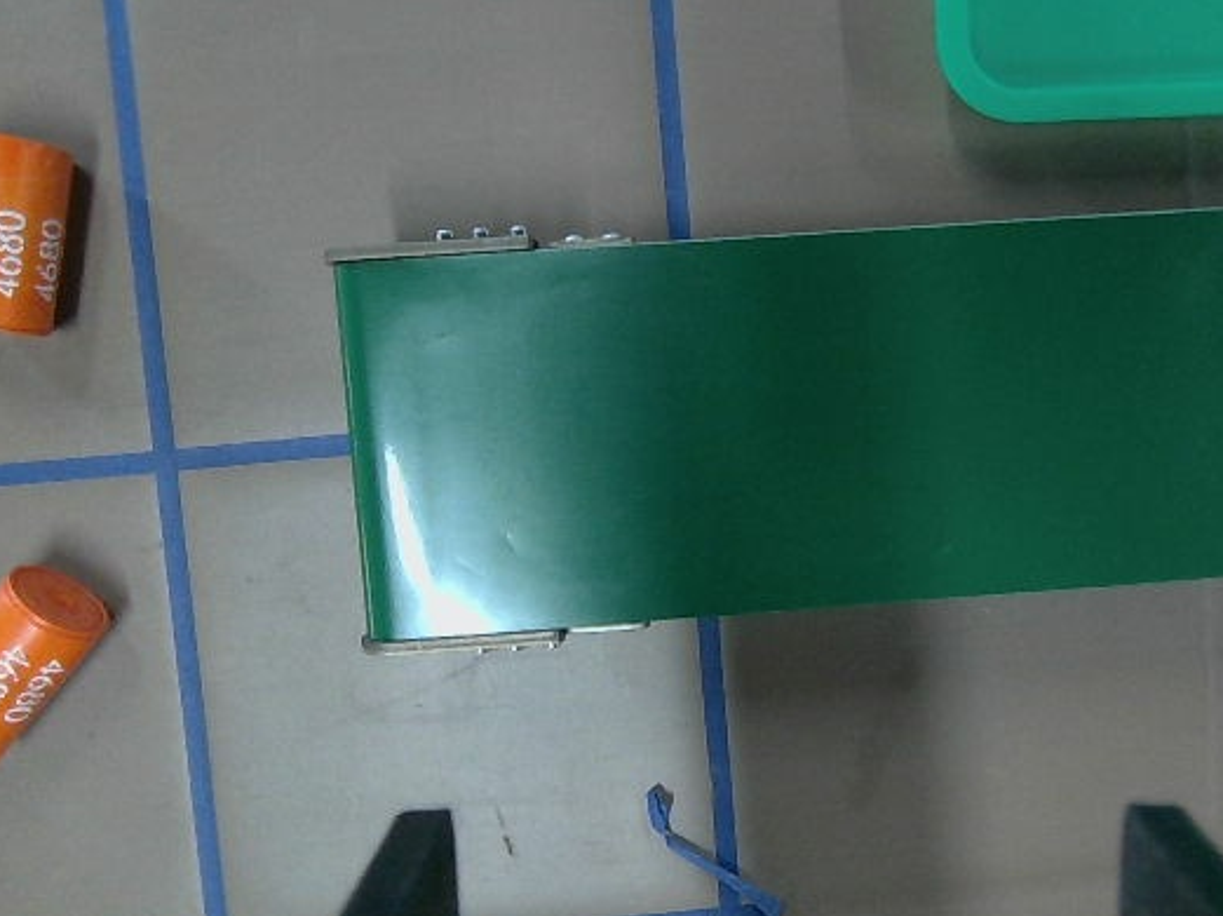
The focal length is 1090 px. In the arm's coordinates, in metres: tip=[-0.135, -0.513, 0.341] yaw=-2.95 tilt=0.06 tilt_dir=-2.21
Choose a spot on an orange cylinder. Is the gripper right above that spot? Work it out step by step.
Orange cylinder: at (12, 184)
Spot straight below the gripper: (714, 528)
Offset right in the picture: about -0.283 m
Offset up in the picture: about 0.142 m
Picture right, in the arm's axes = (cos(yaw), sin(yaw)) = (cos(-2.95), sin(-2.95)) = (-0.982, -0.190)
Picture up, in the arm's axes = (-sin(yaw), cos(yaw)) = (0.190, -0.982)
Move = offset right * picture right + offset up * picture up = -0.283 * (-0.982, -0.190) + 0.142 * (0.190, -0.982) = (0.305, -0.086) m
Goal = tip + move = (-0.135, -0.513) + (0.305, -0.086) = (0.170, -0.599) m
Length of the move = sqrt(0.305^2 + (-0.086)^2) = 0.317 m
Lined up (within 0.02 m)? 0.317 >= 0.02, so no
